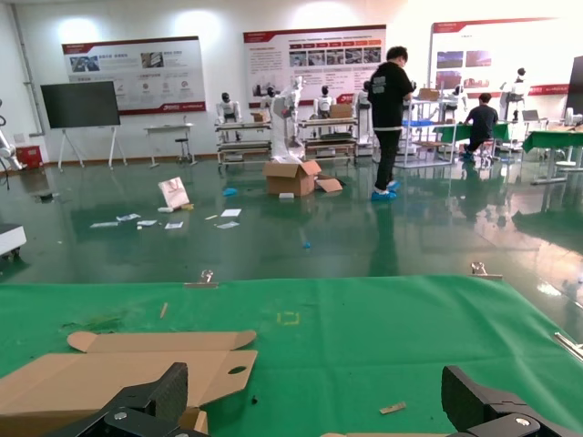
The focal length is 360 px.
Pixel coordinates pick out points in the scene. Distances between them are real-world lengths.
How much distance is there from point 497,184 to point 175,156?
5.892 m

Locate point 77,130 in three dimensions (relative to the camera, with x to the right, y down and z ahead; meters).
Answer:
(-4.274, -1.787, 7.010)

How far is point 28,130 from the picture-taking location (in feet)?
21.915

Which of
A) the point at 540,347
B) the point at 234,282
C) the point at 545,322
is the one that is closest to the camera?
the point at 540,347

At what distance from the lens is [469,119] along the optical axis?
605.5cm

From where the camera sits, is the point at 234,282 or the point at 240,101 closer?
the point at 234,282

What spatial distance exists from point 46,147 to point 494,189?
26.211 ft

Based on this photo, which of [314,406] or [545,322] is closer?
[314,406]

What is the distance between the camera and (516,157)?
6507mm

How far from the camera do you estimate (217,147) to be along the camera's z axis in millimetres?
6737

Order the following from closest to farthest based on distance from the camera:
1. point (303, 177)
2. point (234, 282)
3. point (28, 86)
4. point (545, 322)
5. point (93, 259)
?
1. point (545, 322)
2. point (234, 282)
3. point (93, 259)
4. point (303, 177)
5. point (28, 86)

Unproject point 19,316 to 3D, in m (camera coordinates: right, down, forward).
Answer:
(-0.520, 0.182, 0.669)

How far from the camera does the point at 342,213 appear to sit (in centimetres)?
398.4

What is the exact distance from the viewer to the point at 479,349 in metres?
0.527

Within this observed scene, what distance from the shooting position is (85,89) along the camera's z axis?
22.104ft

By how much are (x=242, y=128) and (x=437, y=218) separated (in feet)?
13.496

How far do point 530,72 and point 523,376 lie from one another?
7.741 meters

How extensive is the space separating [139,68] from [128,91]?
48.4 centimetres

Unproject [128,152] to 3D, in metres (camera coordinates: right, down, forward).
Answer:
(-3.341, -1.386, 7.210)

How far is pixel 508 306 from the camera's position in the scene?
63.1cm

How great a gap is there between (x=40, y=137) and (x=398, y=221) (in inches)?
275.01

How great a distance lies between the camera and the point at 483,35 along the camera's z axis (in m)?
6.279

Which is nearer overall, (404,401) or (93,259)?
(404,401)
